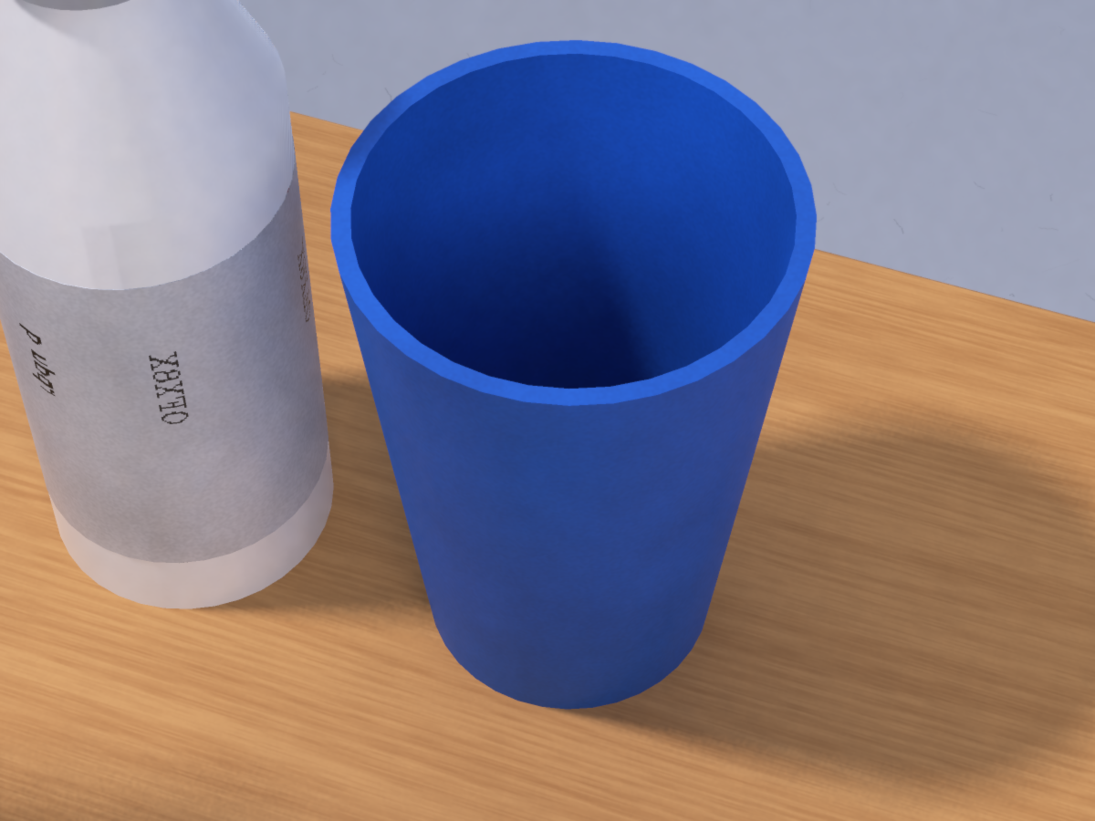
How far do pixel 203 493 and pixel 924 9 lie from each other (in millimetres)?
1114

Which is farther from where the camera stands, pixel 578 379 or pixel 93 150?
pixel 578 379

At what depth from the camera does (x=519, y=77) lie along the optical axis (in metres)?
0.399

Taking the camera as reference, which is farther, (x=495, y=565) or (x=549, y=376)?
(x=549, y=376)

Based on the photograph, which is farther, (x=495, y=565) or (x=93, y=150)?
(x=495, y=565)

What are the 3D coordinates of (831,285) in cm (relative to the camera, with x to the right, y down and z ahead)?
(5.6, -2.5, 50.1)

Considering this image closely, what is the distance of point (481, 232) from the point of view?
0.419 metres

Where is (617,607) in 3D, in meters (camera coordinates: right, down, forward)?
(0.011, 0.032, 0.411)

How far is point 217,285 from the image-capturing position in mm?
390

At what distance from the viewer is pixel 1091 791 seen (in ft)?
1.420

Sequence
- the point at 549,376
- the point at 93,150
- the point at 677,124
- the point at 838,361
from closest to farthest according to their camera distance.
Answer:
the point at 93,150 < the point at 677,124 < the point at 549,376 < the point at 838,361

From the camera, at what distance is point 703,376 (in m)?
0.358

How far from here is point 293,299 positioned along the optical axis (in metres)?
0.413

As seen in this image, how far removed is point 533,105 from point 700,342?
0.052 metres

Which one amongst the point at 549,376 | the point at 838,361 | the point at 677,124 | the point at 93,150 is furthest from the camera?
the point at 838,361

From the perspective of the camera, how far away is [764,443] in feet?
1.566

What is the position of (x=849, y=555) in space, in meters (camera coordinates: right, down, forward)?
(0.055, 0.027, 0.462)

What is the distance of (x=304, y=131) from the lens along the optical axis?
0.526 m

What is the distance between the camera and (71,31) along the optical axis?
0.357 metres

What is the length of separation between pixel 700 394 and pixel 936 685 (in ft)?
0.356
